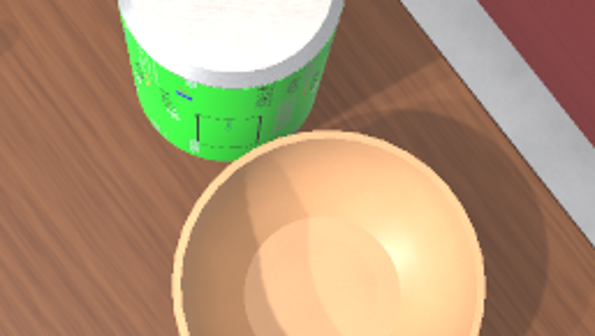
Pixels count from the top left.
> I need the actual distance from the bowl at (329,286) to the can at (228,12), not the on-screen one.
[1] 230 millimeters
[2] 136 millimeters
[2]
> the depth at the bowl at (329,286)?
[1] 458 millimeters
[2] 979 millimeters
[1]
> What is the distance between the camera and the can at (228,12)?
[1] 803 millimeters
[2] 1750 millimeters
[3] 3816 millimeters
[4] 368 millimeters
[4]
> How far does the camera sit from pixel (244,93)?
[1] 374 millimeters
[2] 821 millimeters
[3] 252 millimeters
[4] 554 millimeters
[1]
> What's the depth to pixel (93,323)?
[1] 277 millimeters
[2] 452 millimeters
[2]
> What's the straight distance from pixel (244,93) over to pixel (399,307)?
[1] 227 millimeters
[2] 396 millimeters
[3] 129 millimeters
[3]
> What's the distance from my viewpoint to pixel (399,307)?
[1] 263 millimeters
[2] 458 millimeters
[2]
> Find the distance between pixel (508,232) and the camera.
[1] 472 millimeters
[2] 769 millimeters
[1]
